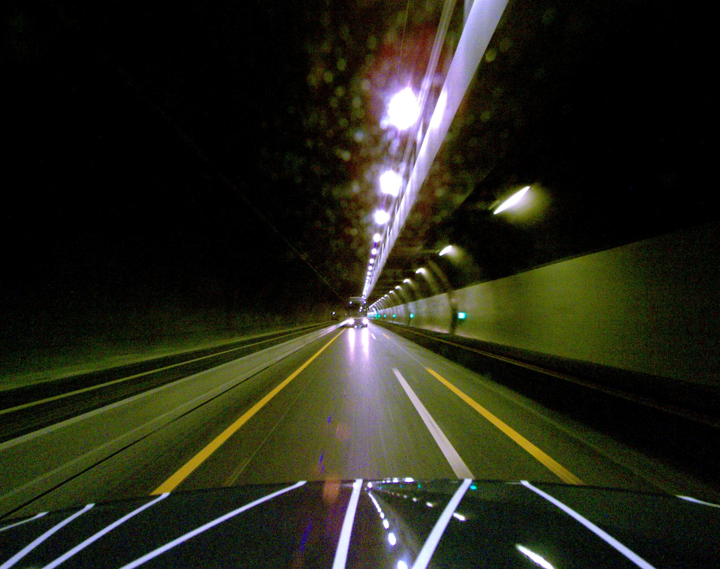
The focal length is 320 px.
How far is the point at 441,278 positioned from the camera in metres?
22.7

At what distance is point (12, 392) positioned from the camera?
7767 mm

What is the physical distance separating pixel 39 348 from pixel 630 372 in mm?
16746

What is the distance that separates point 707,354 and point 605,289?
2.86 metres

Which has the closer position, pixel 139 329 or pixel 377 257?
pixel 139 329

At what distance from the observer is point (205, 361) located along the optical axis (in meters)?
12.3

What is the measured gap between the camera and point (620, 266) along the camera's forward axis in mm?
7920

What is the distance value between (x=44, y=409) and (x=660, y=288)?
42.3 ft

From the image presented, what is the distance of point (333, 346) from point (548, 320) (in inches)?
397

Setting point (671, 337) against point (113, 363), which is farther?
point (113, 363)

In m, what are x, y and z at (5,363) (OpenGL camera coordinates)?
(-10.17, -2.27, -9.02)

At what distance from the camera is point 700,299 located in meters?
6.14

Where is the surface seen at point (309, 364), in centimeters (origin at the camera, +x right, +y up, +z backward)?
(-176, -278, -1099)

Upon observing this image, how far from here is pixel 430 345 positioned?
1623 cm

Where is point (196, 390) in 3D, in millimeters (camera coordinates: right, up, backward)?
(-2857, -1856, -5454)

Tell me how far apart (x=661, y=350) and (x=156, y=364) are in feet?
50.2

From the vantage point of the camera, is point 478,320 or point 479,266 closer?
point 479,266

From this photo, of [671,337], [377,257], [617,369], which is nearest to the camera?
[671,337]

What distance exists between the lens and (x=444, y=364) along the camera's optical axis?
33.1 ft

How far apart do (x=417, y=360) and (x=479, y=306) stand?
8079 mm

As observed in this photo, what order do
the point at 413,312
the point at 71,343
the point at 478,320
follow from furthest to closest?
1. the point at 413,312
2. the point at 478,320
3. the point at 71,343

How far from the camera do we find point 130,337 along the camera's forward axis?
46.3 feet

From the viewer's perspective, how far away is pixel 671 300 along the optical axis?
6717 millimetres
